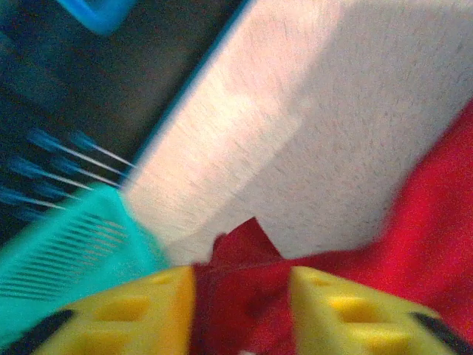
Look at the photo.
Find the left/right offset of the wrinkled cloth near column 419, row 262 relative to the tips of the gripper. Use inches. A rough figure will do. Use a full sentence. For the fingers to line up with the wrinkled cloth near column 419, row 262, the hand should shift 6 inches right.
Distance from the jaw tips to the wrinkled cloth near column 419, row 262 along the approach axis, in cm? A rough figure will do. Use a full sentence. The wrinkled cloth near column 419, row 262 lies ahead of the gripper tips, along the gripper axis, by 12 centimeters.
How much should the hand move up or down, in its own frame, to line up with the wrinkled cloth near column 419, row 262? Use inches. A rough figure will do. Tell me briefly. Go 4 inches down.
